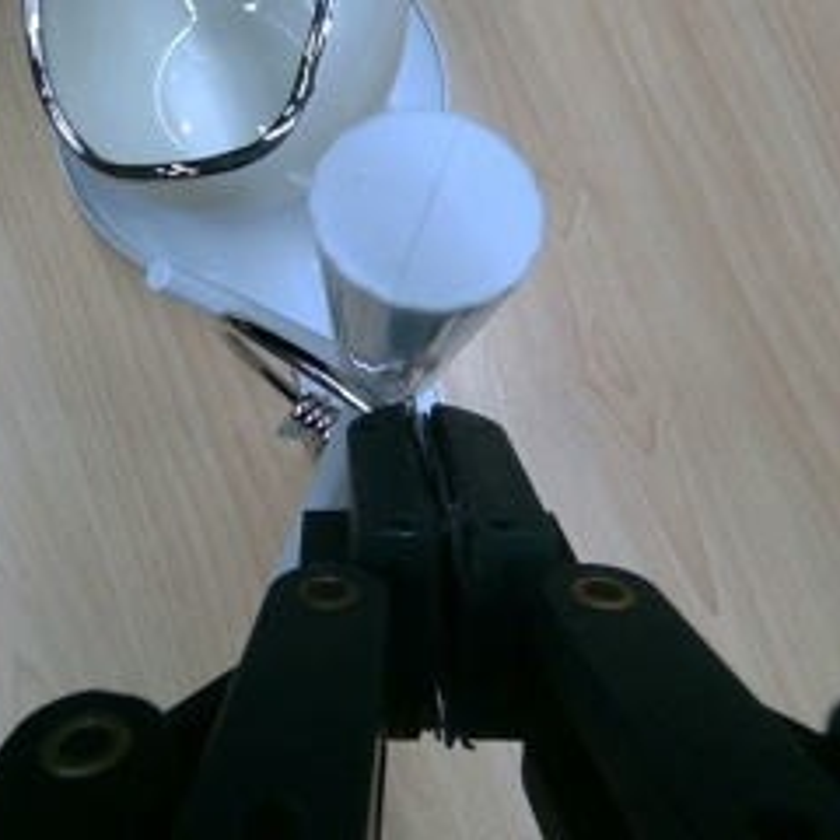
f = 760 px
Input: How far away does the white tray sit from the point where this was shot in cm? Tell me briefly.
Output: About 31.5cm.
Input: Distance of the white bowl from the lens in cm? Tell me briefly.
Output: 31.2cm.
